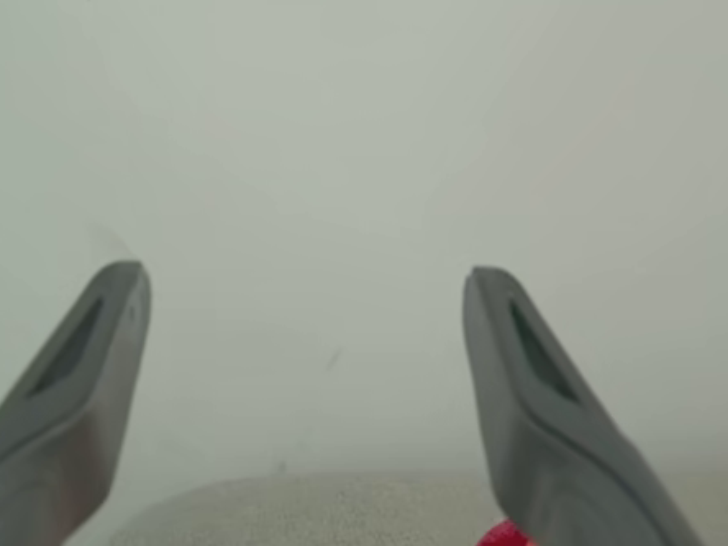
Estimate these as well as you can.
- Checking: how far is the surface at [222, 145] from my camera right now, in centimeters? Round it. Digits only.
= 53
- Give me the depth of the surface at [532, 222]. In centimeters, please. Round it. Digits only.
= 59
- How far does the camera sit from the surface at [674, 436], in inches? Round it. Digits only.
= 26
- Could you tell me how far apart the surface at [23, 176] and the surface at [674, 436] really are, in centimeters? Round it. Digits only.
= 53
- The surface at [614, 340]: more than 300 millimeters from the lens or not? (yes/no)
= yes
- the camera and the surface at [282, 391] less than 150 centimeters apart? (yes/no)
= yes
